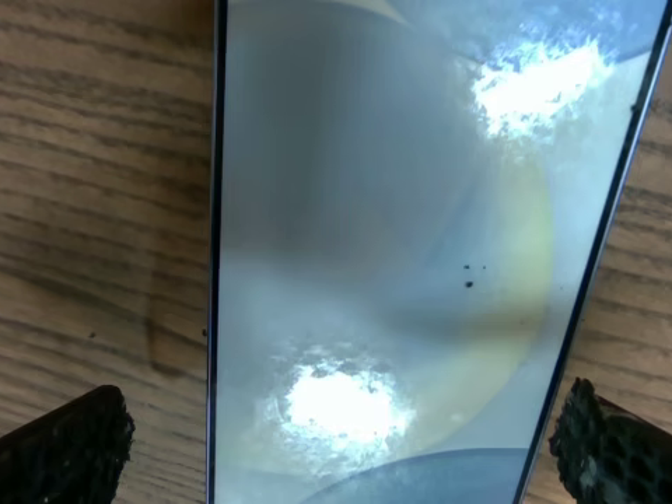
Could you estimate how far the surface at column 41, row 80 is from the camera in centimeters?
9.0 centimetres
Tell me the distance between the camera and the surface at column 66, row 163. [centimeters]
9.5 centimetres
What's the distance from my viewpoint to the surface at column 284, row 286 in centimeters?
9.1 centimetres
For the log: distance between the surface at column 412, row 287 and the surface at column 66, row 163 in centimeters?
7.5 centimetres
